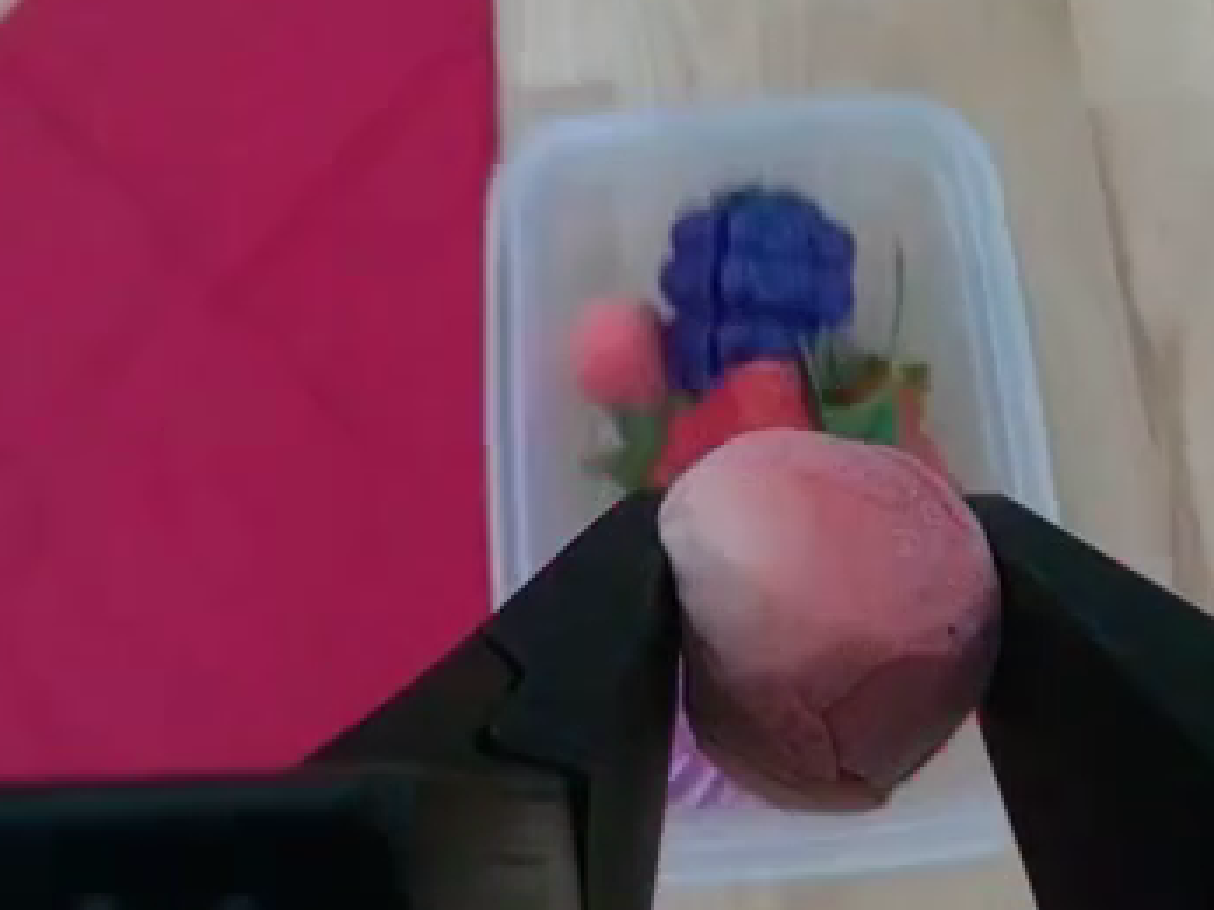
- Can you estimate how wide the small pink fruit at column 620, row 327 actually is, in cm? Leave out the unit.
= 2.4
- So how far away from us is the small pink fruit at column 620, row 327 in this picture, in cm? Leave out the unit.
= 28.7
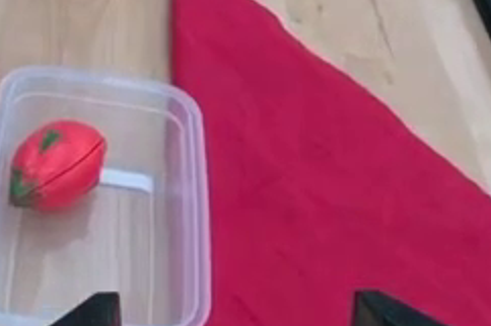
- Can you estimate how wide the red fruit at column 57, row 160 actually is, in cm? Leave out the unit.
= 4.8
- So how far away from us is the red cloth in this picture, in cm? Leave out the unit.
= 45.0
